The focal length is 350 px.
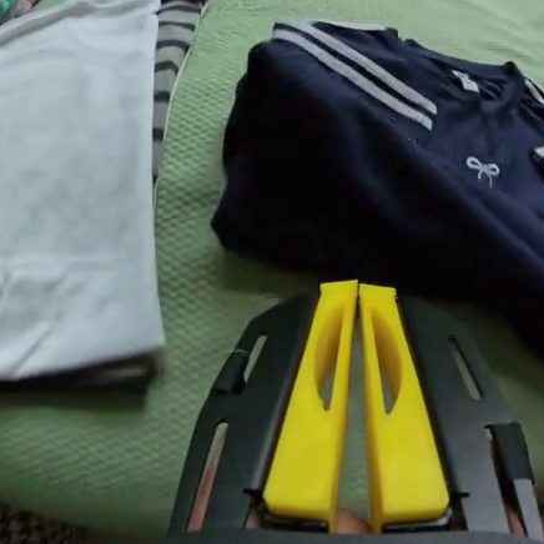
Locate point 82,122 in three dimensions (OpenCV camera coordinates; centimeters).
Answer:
(-17.0, -12.9, 27.8)

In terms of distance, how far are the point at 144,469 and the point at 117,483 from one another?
28 millimetres

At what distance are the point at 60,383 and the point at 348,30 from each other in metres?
0.431

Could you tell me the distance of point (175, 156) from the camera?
0.972 ft

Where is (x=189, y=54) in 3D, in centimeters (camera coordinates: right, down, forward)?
(-10.0, -23.2, 34.3)

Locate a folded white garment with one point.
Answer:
[16,185]

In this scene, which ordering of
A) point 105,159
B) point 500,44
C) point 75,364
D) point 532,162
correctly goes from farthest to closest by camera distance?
point 500,44
point 532,162
point 105,159
point 75,364

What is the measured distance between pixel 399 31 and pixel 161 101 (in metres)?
0.334

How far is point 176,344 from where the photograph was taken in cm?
25.9

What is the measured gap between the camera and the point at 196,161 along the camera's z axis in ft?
0.968

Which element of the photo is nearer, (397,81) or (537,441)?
(537,441)

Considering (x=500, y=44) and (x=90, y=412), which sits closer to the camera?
(x=90, y=412)

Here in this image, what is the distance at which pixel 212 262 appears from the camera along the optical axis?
0.899 feet

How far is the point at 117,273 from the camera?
24.8 centimetres

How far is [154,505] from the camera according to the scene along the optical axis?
0.773ft

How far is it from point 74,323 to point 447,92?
0.432m

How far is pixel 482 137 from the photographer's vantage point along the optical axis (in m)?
0.335

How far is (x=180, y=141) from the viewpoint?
0.301m
